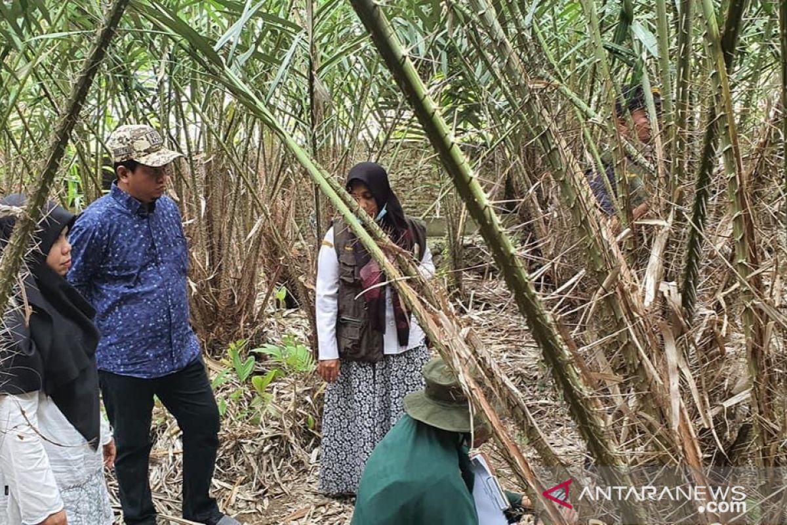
(1) Width of the green bucket hat please.
Solution: about 0.26 m
(2) Width of the black hijab headscarf at [397, 236] please.
Solution: about 0.31 m
(3) Width of the camouflage baseball cap please.
Solution: about 0.16 m
(4) Give the true size of the camouflage baseball cap along its longest axis.
Solution: about 0.32 m
(5) Determine whether the green bucket hat or the black hijab headscarf at [397, 236] is closer to the camera.
Solution: the green bucket hat
(6) How long is the black hijab headscarf at [397, 236] at its longest point?
Solution: about 0.84 m
(7) I'd like to know the distance between the green bucket hat at [441, 401] and the black hijab headscarf at [397, 236].
Solution: about 1.36 m
